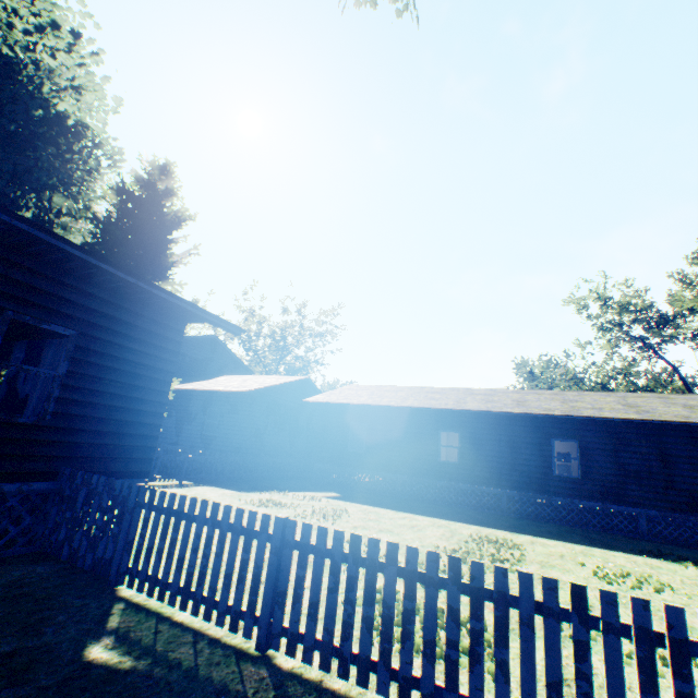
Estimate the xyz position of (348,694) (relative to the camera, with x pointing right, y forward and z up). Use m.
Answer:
(0.00, 3.15, -3.12)

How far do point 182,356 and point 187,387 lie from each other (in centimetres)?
782

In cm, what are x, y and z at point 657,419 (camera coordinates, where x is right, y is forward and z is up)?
(1192, 1350, -272)

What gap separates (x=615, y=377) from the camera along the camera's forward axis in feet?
117

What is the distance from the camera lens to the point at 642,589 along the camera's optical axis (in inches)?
284

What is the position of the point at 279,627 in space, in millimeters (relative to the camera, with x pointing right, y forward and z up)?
(-717, 3611, -2883)

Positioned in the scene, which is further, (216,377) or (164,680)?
(216,377)

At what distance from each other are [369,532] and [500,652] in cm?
710

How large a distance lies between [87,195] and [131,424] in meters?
16.8

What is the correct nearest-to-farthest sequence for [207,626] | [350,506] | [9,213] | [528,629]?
1. [528,629]
2. [207,626]
3. [9,213]
4. [350,506]

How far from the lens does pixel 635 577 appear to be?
25.8ft

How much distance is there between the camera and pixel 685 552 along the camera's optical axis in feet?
38.9

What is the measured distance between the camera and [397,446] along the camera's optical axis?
1856 cm

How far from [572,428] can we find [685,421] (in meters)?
3.75

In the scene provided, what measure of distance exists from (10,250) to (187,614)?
5784 mm

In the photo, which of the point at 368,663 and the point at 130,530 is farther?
the point at 130,530

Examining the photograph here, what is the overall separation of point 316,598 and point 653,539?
16.5 metres

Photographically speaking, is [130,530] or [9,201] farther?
[9,201]

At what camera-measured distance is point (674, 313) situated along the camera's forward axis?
1093 inches

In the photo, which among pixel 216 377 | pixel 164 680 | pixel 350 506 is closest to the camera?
pixel 164 680

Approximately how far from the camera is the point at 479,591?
9.88 ft

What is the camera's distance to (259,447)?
21.0m

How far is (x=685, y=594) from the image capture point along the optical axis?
7.18 meters
